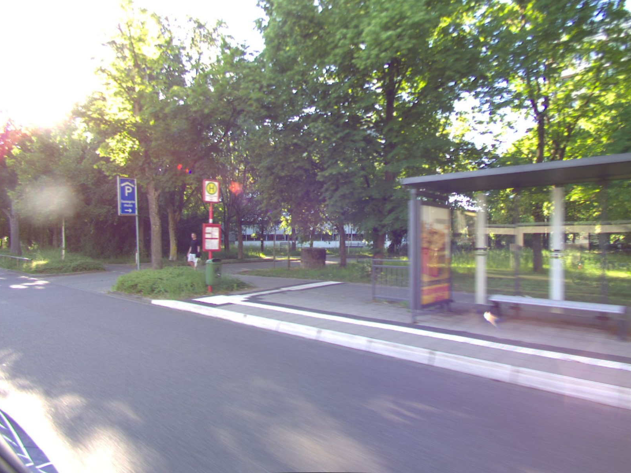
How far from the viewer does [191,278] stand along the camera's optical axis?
455 inches

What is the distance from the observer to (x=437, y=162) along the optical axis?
1468 centimetres

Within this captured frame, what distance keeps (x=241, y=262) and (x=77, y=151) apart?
39.6 ft

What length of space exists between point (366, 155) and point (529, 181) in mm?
8224

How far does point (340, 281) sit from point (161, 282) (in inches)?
237

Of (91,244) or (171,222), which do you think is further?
(91,244)

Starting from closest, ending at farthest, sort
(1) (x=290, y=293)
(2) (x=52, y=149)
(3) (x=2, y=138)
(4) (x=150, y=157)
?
1. (1) (x=290, y=293)
2. (4) (x=150, y=157)
3. (2) (x=52, y=149)
4. (3) (x=2, y=138)

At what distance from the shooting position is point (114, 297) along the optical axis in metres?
12.1

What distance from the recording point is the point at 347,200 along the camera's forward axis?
1260 centimetres

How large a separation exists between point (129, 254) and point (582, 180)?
30740mm

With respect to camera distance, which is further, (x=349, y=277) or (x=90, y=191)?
(x=90, y=191)

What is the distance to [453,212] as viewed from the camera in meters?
7.62

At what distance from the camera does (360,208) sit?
616 inches

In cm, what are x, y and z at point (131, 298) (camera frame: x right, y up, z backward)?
(-526, -173, -1138)

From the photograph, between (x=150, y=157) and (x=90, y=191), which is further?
(x=90, y=191)

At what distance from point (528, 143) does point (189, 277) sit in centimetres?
1710

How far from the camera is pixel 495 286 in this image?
1149cm

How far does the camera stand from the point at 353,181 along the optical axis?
40.4 feet

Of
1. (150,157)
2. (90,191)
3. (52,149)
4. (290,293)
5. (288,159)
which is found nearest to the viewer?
(290,293)

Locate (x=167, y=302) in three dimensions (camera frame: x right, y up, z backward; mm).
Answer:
(-3751, -1643, -10127)

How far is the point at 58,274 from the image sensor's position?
19.2 meters

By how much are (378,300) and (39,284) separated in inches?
601

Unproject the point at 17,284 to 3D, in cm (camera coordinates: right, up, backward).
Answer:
(-1250, -195, -1683)
